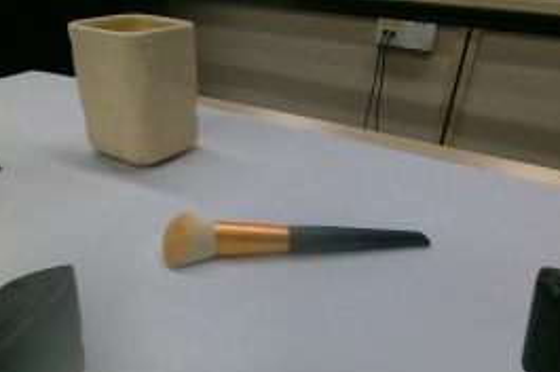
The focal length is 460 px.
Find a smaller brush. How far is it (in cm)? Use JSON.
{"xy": [280, 239], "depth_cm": 28.7}
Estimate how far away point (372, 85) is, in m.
1.47
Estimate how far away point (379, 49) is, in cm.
141.0
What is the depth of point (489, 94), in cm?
134.6
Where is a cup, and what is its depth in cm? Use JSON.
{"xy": [134, 87], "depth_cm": 35.5}
